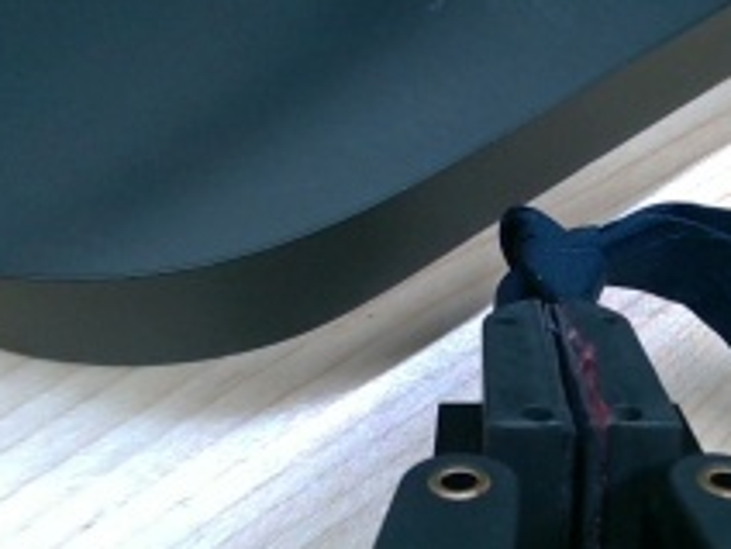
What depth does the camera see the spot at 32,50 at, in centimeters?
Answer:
18.3cm
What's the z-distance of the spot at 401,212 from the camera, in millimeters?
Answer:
128mm
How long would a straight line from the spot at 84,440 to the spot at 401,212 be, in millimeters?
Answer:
67mm
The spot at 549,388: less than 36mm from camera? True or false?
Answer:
false
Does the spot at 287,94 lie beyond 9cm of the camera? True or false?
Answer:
true
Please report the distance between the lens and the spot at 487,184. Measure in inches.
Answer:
5.4in
